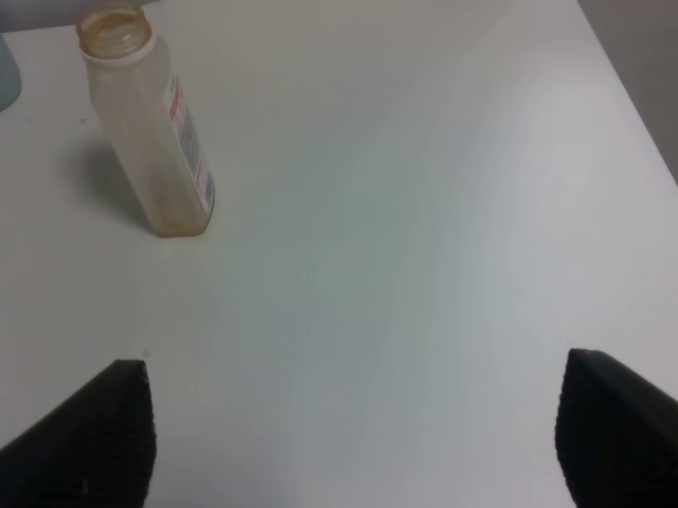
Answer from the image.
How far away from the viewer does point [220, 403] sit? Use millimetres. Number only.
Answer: 342
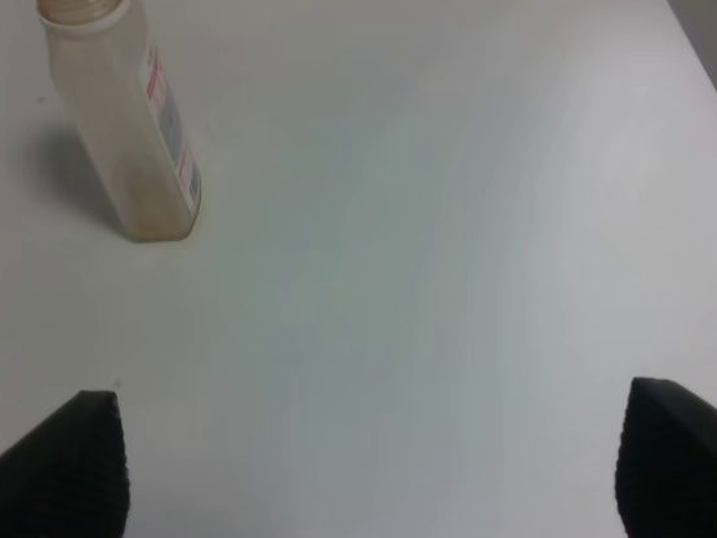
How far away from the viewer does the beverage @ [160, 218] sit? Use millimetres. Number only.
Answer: 398
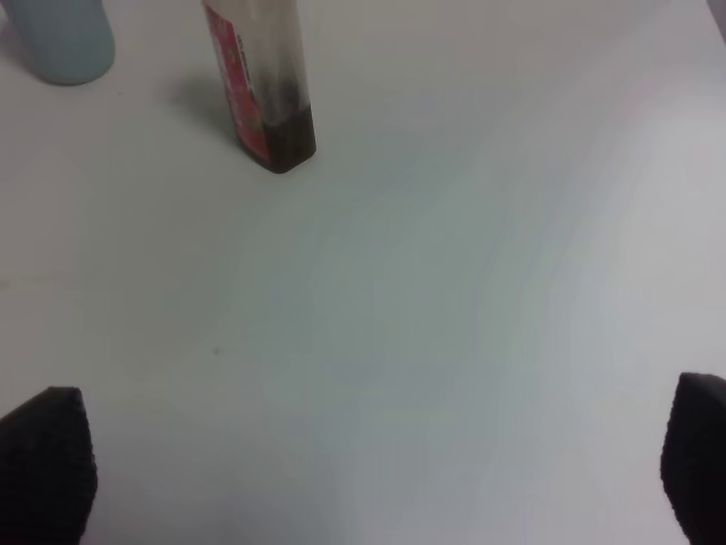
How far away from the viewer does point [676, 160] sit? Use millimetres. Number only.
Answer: 451
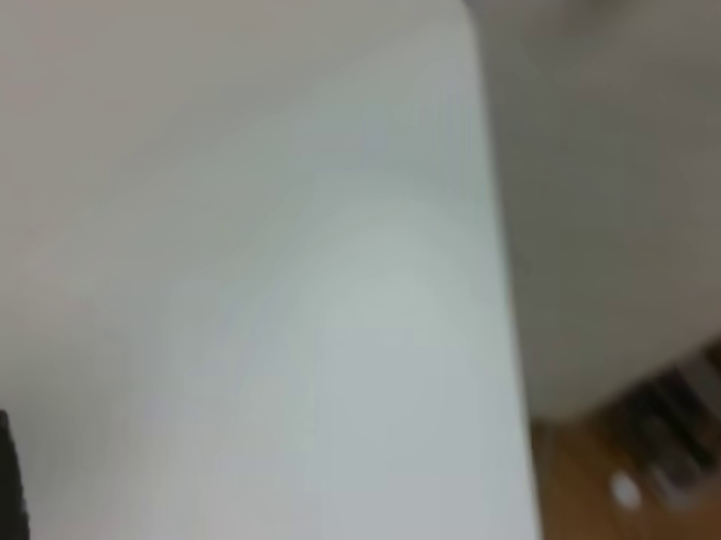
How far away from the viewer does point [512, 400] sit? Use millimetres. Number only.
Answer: 308
